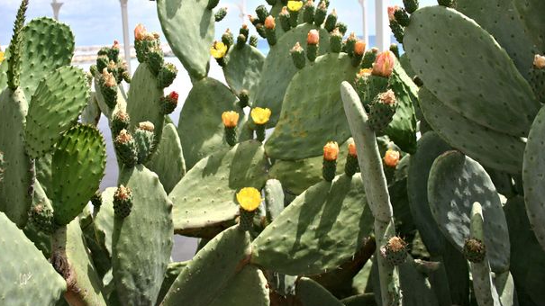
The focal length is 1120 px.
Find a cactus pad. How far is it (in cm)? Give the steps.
Location: (12, 156)
Edge pixels: (8, 89), (19, 226)
Apparent size = √((19 - 8)² + (226 - 89)²) = 137 px
Actual size ≈ 26.3 cm
Distance from the camera = focal length · actual size / apparent size = 1120 · 26.3 / 137 = 215.0 cm
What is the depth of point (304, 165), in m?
3.088
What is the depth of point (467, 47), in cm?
254.2
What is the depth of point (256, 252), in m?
2.500
